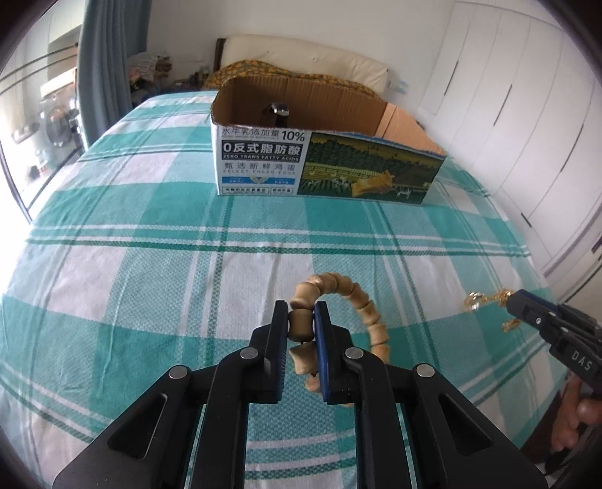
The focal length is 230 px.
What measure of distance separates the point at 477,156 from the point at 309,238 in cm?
230.7

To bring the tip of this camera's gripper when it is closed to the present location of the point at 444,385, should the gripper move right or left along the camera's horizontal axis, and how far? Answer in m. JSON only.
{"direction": "right", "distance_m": 0.049}

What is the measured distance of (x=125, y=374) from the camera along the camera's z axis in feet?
0.35

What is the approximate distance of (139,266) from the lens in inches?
6.33

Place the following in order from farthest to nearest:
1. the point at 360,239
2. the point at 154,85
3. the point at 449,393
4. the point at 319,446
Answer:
1. the point at 154,85
2. the point at 360,239
3. the point at 319,446
4. the point at 449,393

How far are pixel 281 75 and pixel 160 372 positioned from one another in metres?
2.17

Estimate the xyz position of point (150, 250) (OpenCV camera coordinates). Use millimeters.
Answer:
(-129, 1, 173)

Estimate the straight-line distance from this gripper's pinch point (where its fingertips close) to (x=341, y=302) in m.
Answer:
0.06

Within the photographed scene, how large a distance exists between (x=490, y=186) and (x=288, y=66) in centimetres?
211.7

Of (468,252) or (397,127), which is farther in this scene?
(397,127)

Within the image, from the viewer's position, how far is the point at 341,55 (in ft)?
5.33

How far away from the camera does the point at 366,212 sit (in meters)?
0.26

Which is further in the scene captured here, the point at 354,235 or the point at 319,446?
the point at 354,235

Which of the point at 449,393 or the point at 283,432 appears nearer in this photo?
the point at 449,393

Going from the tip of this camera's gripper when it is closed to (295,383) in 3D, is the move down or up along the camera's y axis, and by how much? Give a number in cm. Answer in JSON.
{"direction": "down", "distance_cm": 5.2}

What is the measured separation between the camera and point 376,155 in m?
0.22

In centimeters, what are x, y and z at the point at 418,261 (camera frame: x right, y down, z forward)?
(12.9, 1.3, 22.6)

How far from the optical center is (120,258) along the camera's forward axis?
161mm

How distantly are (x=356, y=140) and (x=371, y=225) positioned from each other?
0.09 m

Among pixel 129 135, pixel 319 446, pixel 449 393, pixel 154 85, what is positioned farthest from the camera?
pixel 154 85

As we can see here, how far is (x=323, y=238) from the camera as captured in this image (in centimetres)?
22.1

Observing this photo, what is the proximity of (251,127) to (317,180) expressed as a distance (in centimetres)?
9.2

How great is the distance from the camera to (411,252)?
23.3 cm

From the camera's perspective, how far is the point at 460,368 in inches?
5.93

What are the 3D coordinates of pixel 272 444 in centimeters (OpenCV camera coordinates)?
(-1.6, 11.8, 10.3)

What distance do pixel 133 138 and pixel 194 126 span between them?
0.12 meters

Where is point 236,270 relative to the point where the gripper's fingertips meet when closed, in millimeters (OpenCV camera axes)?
(-49, -18, 50)
